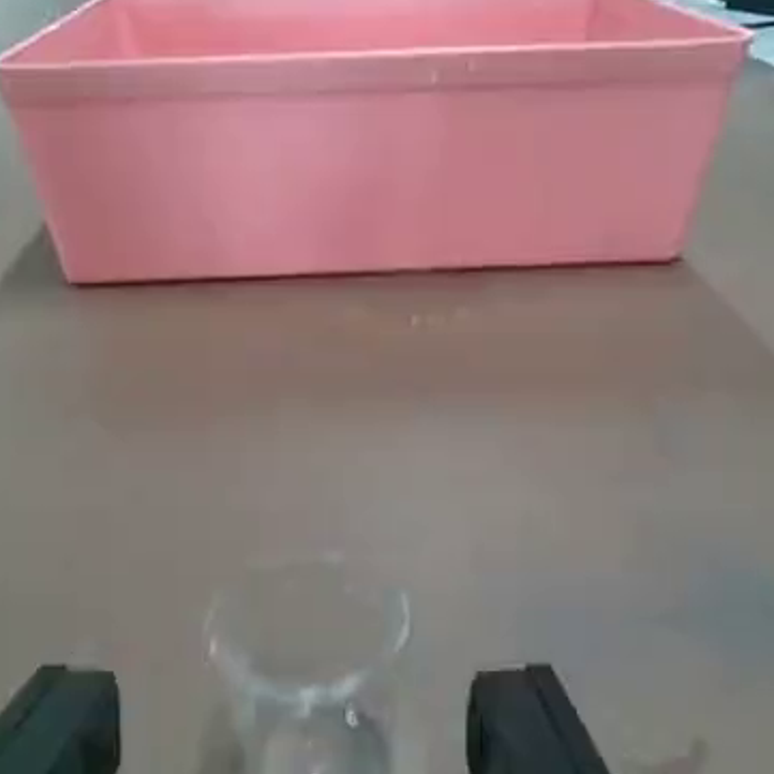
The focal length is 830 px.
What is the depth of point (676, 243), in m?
0.393
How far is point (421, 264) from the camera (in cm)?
39.4
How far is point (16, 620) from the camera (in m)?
0.223
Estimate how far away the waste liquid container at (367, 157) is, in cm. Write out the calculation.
Real size ≈ 30.2 cm
Edge pixels: (20, 140), (725, 112)
Size in the image = √((725 − 20)² + (140 − 112)²) = 706 px
Distance from the camera = focal length × real size ÷ size in the image = 830 × 30.2 ÷ 706 = 35.5 cm
